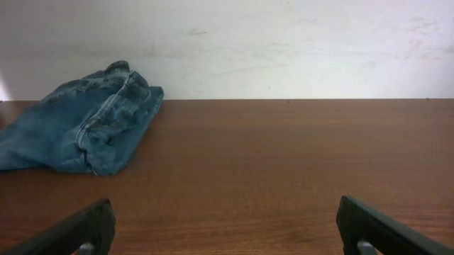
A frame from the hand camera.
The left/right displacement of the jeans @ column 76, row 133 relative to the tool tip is 21.8 centimeters left.
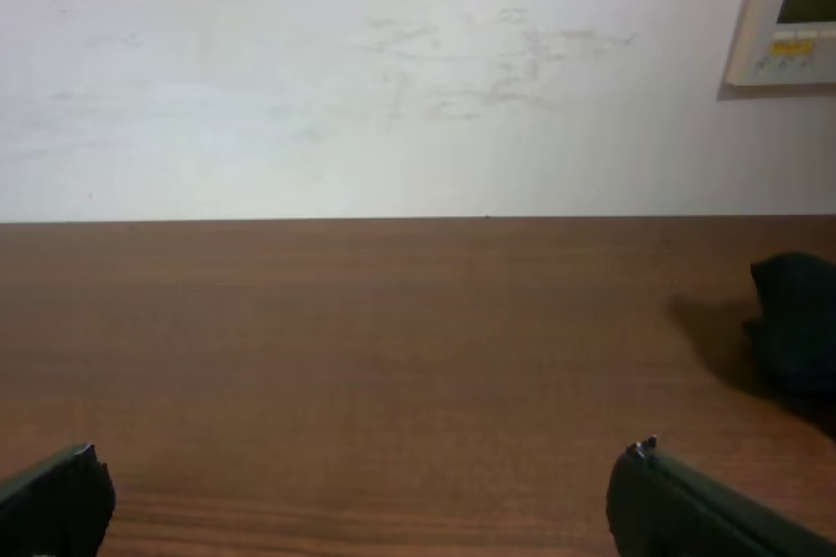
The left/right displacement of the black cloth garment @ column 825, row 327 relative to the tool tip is 28.0 centimeters right.
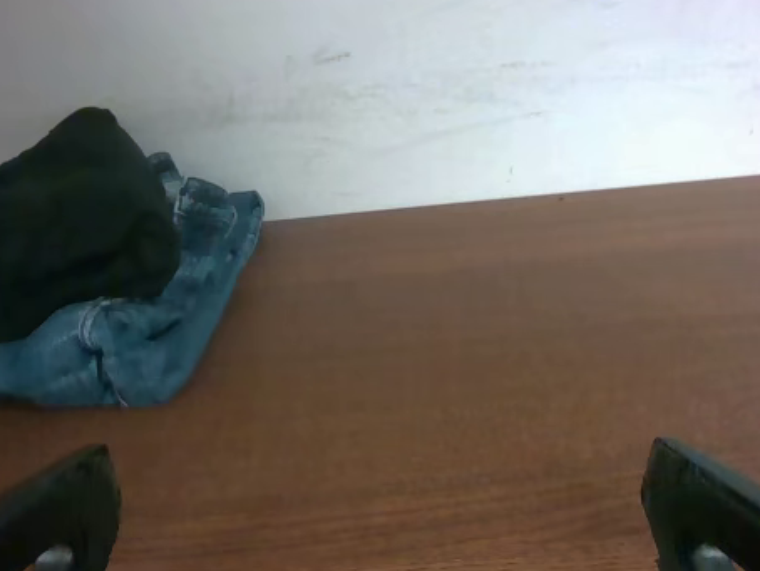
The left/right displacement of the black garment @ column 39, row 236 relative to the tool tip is 24.6 centimeters left.
